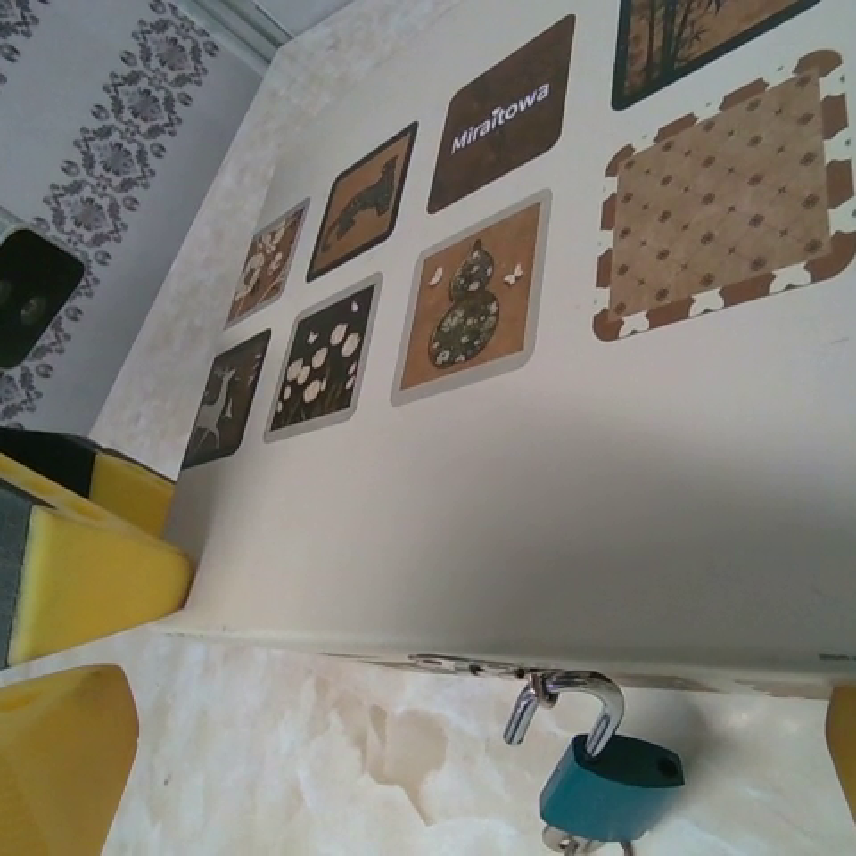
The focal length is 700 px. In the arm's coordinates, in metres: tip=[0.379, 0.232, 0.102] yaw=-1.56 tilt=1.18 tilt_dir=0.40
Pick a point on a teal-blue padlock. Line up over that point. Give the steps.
Teal-blue padlock: pixel (614, 783)
Going straight down, the gripper lands at: (767, 767)
Offset right in the picture ~ -0.022 m
Offset up in the picture ~ -0.003 m
Picture right, in the arm's axes = (cos(yaw), sin(yaw)) = (cos(-1.56), sin(-1.56)) = (0.011, -1.000)
Picture up, in the arm's axes = (-sin(yaw), cos(yaw)) = (1.000, 0.011)
Move = offset right * picture right + offset up * picture up = -0.022 * (0.011, -1.000) + (-0.003) * (1.000, 0.011) = (-0.003, 0.022) m
New position = tip + move = (0.379, 0.232) + (-0.003, 0.022) = (0.376, 0.254) m
Length of the move = sqrt((-0.003)**2 + 0.022**2) = 0.022 m
Lined up already (within 0.02 m)? 0.022 >= 0.02, so no
